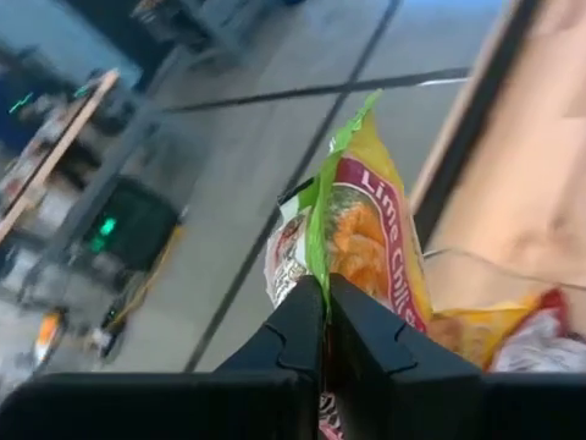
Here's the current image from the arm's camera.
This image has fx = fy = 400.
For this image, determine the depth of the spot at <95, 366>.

Looks like 2.57 m.

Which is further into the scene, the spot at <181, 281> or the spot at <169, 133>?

The spot at <169, 133> sits farther back.

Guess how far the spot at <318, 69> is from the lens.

Around 2.66 m.

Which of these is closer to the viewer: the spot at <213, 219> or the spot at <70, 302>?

It's the spot at <213, 219>.

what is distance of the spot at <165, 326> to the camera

Its depth is about 2.29 m.

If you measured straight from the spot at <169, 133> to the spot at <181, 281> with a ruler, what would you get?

Estimated: 1.50 m.

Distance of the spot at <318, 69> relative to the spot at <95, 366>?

Best guess: 2.47 m.

